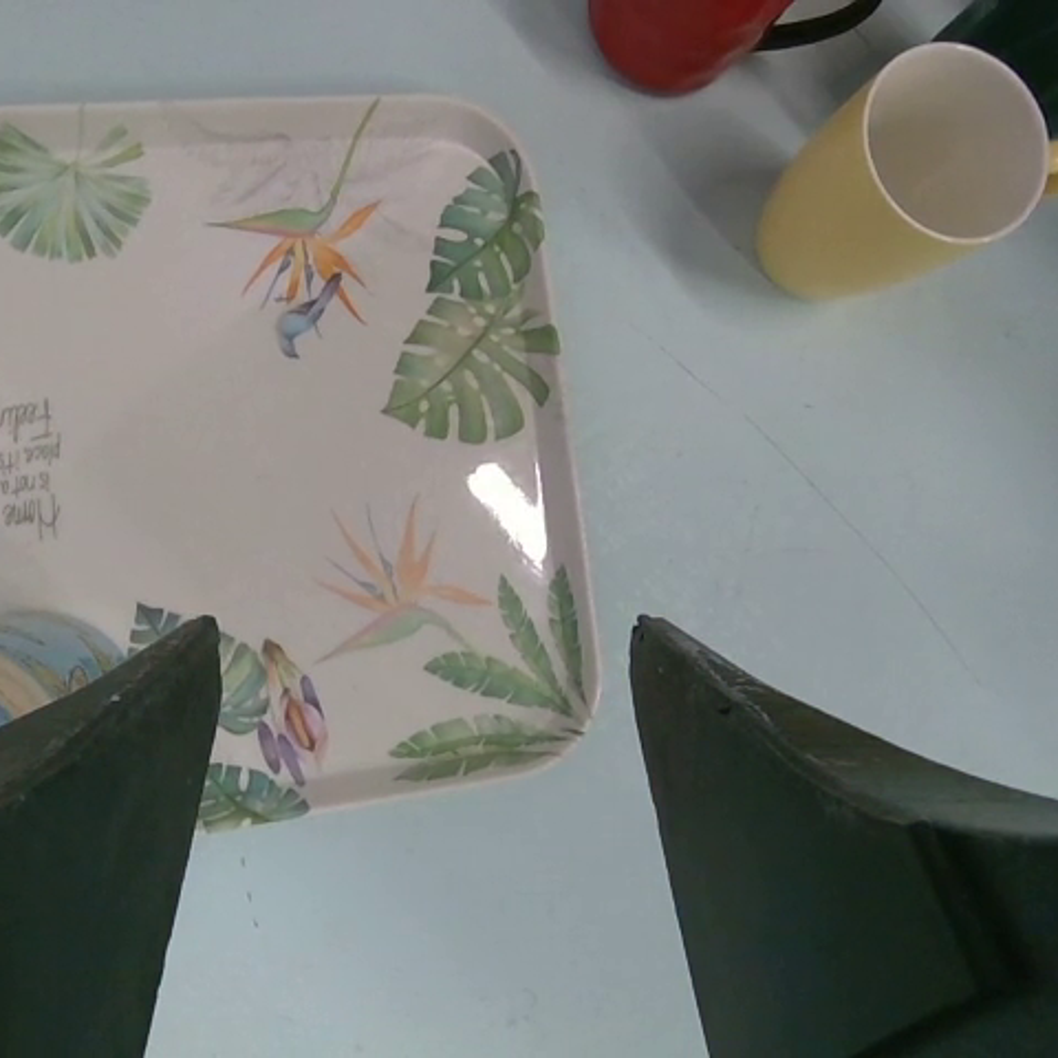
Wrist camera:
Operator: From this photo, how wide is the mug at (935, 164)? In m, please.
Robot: 0.074
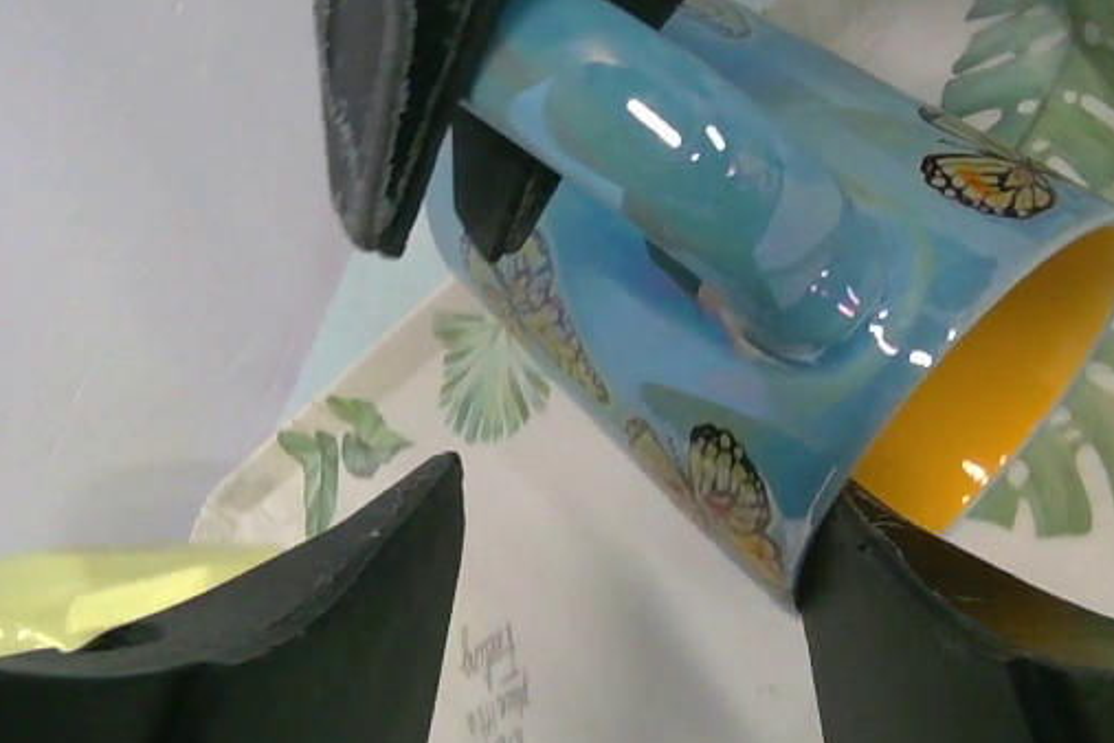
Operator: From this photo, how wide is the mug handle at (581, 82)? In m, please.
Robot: 0.018
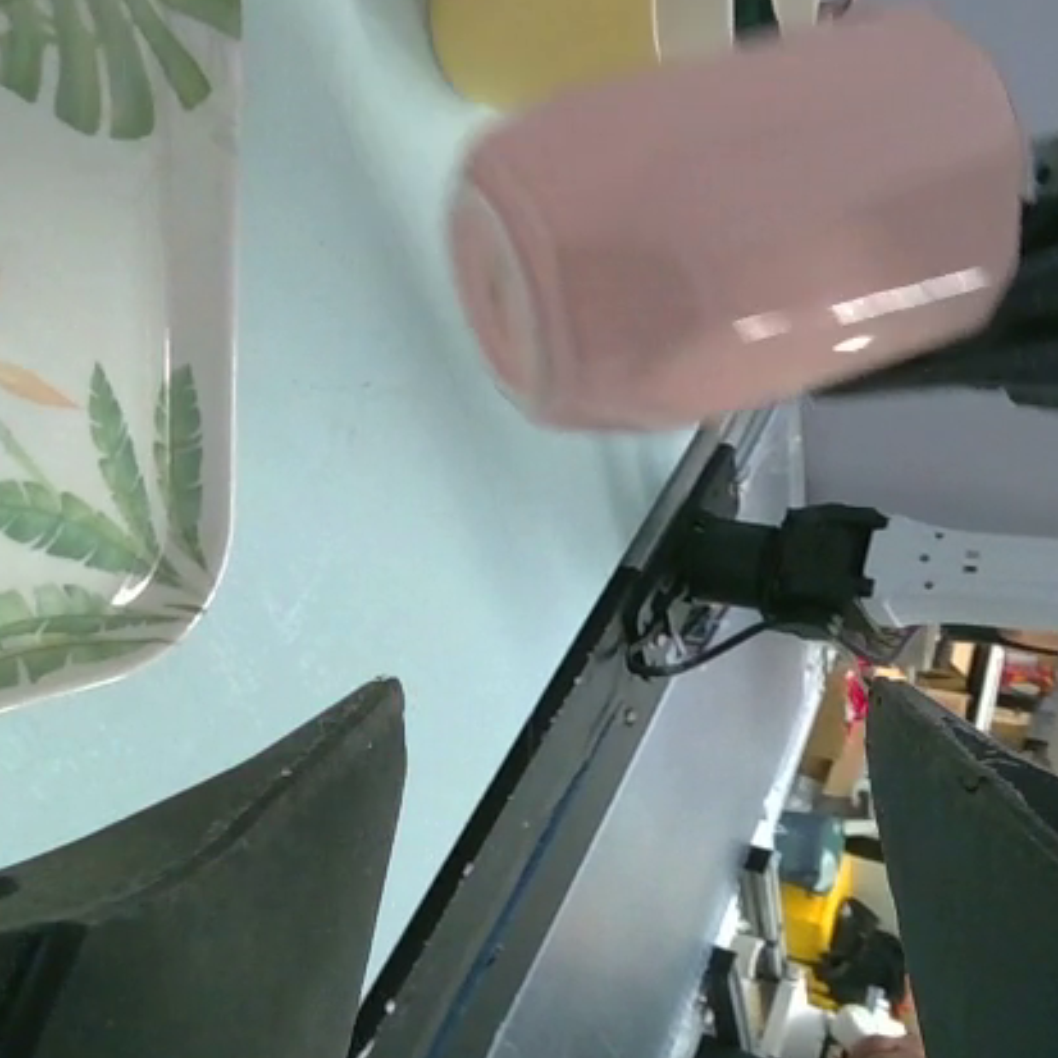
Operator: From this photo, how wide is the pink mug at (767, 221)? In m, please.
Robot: 0.074
